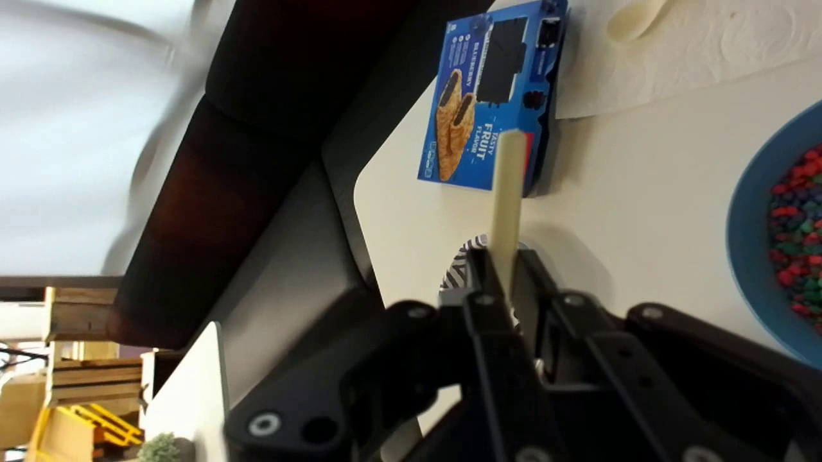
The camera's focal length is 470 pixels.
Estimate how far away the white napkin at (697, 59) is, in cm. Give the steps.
Physical size ≈ 19.3 cm
Edge pixels: (562, 59), (799, 59)
Apparent size = 799 - 562 = 237 px
Distance from the camera = focal length × physical size / apparent size = 470 × 19.3 / 237 = 38.3 cm
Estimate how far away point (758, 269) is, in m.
0.31
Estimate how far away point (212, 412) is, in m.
1.11
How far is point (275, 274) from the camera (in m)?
1.44
